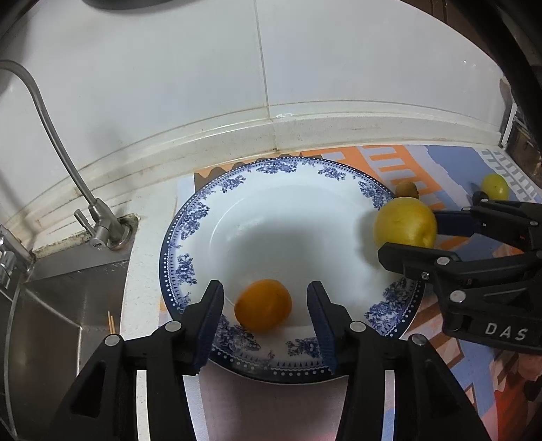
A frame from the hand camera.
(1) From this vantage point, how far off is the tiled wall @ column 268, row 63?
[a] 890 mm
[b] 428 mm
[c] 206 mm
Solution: c
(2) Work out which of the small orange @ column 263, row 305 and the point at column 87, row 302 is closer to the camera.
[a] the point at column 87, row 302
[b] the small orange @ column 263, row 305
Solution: b
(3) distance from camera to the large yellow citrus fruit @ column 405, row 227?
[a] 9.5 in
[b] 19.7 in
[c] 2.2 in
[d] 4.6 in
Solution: d
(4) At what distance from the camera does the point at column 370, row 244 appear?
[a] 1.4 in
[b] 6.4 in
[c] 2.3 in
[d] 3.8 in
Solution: b
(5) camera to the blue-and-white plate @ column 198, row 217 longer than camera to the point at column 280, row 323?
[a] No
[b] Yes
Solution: b
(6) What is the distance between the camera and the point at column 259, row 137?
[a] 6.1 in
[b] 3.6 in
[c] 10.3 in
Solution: c
